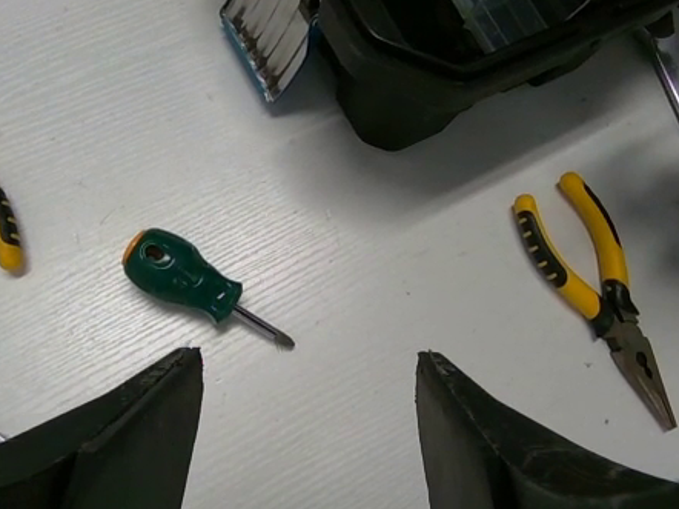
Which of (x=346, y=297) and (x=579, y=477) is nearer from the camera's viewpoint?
(x=579, y=477)

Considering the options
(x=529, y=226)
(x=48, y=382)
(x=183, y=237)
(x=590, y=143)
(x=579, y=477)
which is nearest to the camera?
(x=579, y=477)

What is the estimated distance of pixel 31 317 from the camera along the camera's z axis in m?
0.30

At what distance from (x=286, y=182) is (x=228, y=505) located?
0.18 metres

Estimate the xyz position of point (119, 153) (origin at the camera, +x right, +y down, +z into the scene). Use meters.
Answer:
(-0.123, -0.056, 0.339)

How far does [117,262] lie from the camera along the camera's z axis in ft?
1.06

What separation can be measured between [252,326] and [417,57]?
159mm

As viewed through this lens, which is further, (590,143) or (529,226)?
(590,143)

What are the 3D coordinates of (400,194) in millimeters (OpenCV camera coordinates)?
(36, -36, 368)

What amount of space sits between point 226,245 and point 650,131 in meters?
0.30

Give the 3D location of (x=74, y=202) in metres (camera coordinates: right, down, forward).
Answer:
(-0.144, -0.028, 0.326)

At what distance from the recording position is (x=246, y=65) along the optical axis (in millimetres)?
362

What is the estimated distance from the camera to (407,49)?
0.27 metres

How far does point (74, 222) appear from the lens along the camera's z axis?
1.060 ft

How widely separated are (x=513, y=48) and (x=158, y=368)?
228mm

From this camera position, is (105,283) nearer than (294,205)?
Yes

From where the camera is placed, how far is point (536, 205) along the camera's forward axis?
15.16 inches

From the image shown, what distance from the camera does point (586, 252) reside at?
1.257 ft

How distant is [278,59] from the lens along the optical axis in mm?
339

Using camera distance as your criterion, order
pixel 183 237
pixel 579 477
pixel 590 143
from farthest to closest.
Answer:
pixel 590 143 > pixel 183 237 > pixel 579 477

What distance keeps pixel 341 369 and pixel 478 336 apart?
8.5 cm

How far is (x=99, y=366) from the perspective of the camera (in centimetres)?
30.5
